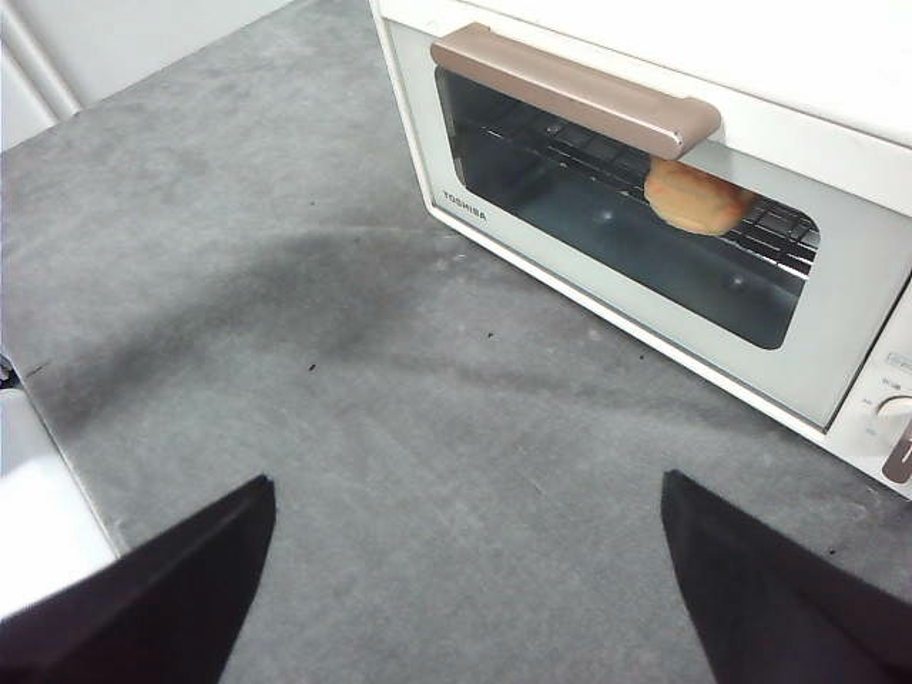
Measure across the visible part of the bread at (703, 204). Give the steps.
Actual size ≈ 4.7 cm
Edge pixels: (645, 181), (738, 218)
Size in the image = √((738 - 645)² + (218 - 181)²) = 100 px
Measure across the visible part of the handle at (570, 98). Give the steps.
Actual size ≈ 2.3 cm
Edge pixels: (564, 117), (582, 66)
Size in the image = √((582 - 564)² + (117 - 66)²) = 54 px
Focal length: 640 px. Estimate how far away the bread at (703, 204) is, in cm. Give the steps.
Depth = focal length × actual size / size in the image = 640 × 4.7 / 100 = 30.1 cm
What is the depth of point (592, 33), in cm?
26.0
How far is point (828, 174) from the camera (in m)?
0.221
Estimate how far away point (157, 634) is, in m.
0.084
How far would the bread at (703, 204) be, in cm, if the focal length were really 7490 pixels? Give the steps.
Depth = focal length × actual size / size in the image = 7490 × 4.7 / 100 = 352.0 cm
